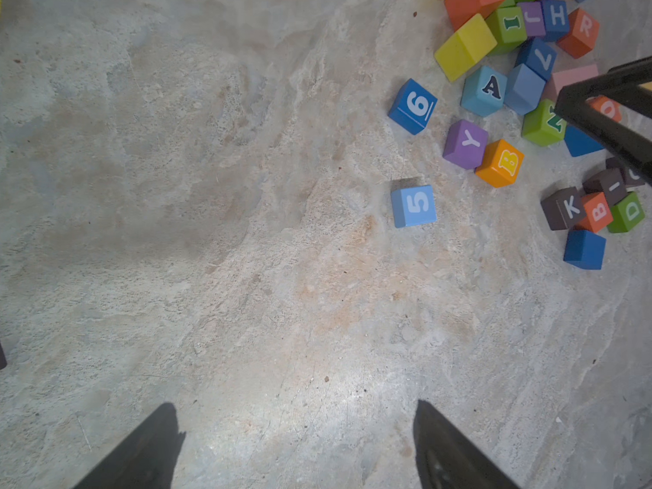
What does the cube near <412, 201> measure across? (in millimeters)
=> roughly 34 mm
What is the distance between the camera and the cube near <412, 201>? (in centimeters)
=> roughly 24 cm
